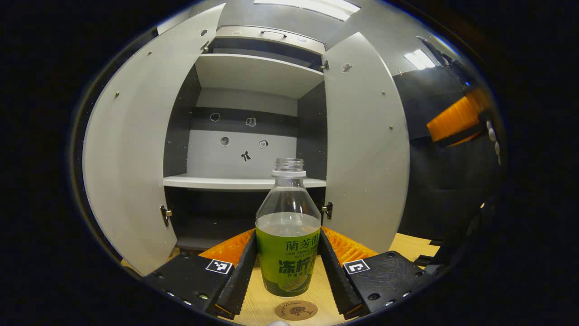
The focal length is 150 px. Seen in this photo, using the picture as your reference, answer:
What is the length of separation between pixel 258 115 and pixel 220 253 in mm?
618

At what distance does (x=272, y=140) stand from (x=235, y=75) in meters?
0.356

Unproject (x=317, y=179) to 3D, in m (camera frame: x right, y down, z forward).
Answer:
(0.085, 0.053, 0.492)

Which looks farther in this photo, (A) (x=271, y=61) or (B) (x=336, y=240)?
(A) (x=271, y=61)

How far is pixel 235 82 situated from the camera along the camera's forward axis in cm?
48.3

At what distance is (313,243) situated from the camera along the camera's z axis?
110 mm

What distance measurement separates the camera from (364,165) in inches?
12.11

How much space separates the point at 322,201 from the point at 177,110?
1.821ft

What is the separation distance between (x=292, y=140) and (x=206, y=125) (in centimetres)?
39.5

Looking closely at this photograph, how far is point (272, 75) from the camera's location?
45.1 cm

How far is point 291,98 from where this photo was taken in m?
0.660

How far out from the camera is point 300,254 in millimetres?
103

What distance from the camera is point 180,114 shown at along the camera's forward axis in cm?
32.9

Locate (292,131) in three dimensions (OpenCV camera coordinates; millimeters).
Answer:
(1, -185, 673)

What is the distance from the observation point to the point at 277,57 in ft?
1.538

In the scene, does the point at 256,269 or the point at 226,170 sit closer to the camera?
the point at 256,269

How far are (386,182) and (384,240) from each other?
14.6cm

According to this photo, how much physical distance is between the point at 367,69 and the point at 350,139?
0.233 meters

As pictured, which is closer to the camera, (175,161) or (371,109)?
(371,109)

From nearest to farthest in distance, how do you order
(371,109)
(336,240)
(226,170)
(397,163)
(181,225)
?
(336,240)
(397,163)
(371,109)
(181,225)
(226,170)

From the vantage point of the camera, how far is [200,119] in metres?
0.493

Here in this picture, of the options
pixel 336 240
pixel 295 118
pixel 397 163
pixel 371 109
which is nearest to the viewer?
pixel 336 240

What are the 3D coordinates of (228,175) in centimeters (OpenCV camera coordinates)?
(-26.5, 4.7, 56.1)
